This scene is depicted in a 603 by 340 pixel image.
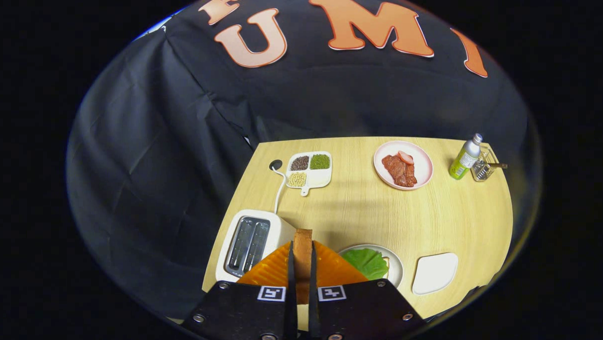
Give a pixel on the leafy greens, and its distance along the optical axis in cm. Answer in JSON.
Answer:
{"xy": [366, 263], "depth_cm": 30.3}

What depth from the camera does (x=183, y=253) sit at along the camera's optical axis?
563mm

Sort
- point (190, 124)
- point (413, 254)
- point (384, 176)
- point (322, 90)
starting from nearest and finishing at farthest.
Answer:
point (413, 254), point (384, 176), point (322, 90), point (190, 124)

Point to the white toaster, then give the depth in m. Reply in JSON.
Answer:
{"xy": [251, 243], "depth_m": 0.287}

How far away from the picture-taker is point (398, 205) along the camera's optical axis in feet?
1.315

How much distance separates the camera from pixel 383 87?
48.4 centimetres

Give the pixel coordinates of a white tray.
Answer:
[434,273]

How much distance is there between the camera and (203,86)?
686 mm

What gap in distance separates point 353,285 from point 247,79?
0.874 metres

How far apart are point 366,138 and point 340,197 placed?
0.329 meters

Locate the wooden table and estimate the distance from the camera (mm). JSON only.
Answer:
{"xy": [358, 210], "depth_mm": 430}

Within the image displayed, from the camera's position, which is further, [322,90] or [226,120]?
[226,120]

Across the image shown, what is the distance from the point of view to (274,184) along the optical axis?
582 millimetres

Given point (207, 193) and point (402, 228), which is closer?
point (402, 228)

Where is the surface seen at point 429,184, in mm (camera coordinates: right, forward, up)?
(410, 406, -46)

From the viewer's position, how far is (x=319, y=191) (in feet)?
1.675

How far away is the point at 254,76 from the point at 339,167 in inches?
23.96

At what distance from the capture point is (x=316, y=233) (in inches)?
16.46

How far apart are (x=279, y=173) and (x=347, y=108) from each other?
421mm

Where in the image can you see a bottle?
(465,157)

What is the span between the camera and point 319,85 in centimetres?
58.4

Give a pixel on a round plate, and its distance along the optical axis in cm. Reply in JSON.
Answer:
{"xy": [396, 266], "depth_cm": 27.7}

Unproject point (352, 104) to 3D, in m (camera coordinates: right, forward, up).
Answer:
(0.211, 0.609, 0.313)
